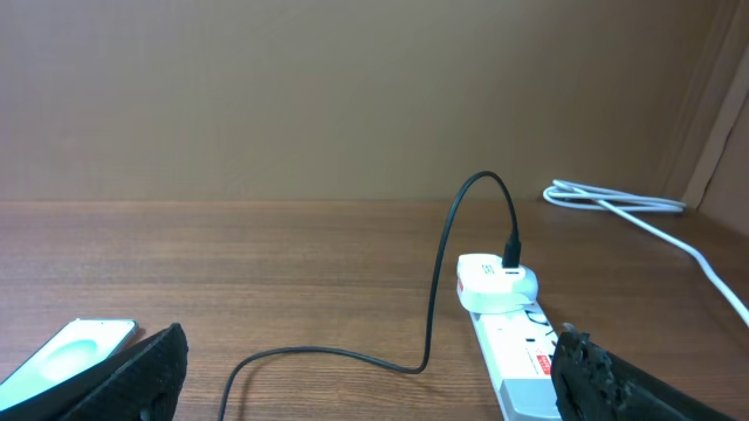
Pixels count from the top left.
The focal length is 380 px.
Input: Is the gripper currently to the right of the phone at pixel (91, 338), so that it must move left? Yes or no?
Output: yes
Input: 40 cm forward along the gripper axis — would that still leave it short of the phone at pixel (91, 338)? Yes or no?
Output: no
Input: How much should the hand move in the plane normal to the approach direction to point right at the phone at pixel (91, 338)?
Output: left: 25.5 cm / down: 17.8 cm
